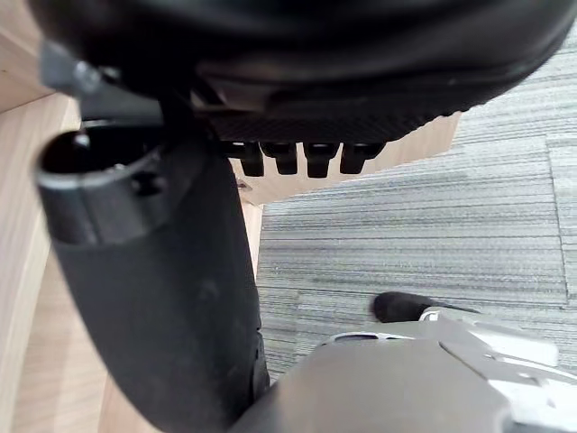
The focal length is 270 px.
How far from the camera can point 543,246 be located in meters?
0.492

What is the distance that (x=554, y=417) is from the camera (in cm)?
7.9

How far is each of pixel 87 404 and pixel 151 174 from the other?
2.816 ft

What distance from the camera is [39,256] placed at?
0.278 metres

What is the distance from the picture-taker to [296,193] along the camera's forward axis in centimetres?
63.9

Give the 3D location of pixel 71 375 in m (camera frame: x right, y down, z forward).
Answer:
(-0.486, 0.344, 0.589)

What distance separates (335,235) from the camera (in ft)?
2.083

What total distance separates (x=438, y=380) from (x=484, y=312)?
0.544 meters

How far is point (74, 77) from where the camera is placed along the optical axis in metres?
0.045

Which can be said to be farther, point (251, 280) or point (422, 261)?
point (422, 261)

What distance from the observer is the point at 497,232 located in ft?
1.714

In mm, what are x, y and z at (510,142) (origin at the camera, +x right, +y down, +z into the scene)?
(436, -153, 551)

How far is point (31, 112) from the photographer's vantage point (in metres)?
0.328

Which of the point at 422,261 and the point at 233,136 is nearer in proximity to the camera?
the point at 233,136

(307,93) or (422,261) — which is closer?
(307,93)

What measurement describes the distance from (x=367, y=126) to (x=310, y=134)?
14mm

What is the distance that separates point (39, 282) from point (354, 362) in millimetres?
342

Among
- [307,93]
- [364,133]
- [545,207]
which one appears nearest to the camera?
[307,93]

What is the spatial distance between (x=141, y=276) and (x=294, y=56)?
45 mm

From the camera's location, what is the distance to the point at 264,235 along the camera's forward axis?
702mm

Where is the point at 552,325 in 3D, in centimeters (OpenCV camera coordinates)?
(44.1, 18.3, 46.1)

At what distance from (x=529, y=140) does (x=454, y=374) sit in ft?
2.156

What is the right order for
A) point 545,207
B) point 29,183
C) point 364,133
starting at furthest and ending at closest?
point 545,207, point 29,183, point 364,133
